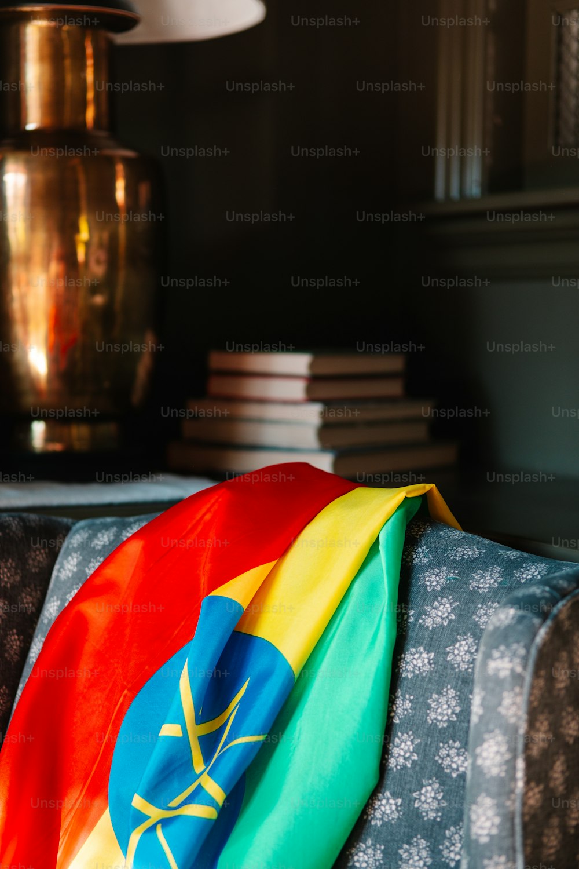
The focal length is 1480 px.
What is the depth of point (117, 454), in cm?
133.1
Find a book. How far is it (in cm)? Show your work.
Location: (316, 459)
Opposite edges: (168, 459), (454, 459)
Span in the image = 454 - 168 = 286 px
Physical span ~ 26.3 cm
Distance = focal length * physical span / span in the image = 1480 * 26.3 / 286 = 136.1 cm
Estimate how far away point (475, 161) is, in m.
1.446
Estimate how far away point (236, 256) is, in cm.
151.8
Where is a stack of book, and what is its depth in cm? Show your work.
Location: (310, 416)
Opposite edges: (187, 411), (455, 448)
Span in the image = sqrt((455 - 187)**2 + (448 - 411)**2) = 271 px
Physical span ~ 24.7 cm
Distance = focal length * physical span / span in the image = 1480 * 24.7 / 271 = 134.9 cm
